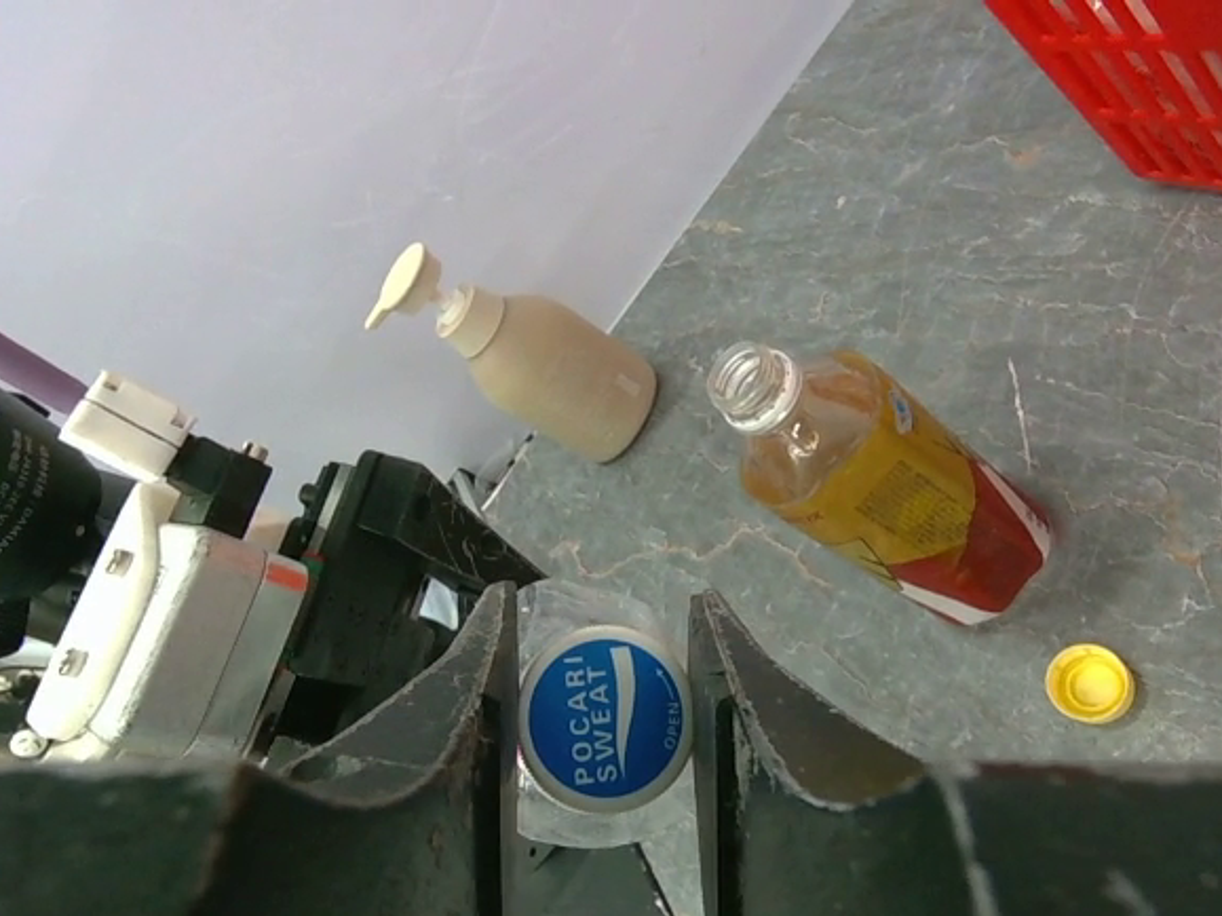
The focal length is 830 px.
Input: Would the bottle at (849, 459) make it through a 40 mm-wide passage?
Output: No.
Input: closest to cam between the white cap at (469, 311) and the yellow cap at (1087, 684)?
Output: The yellow cap.
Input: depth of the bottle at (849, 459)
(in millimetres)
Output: About 291 mm.
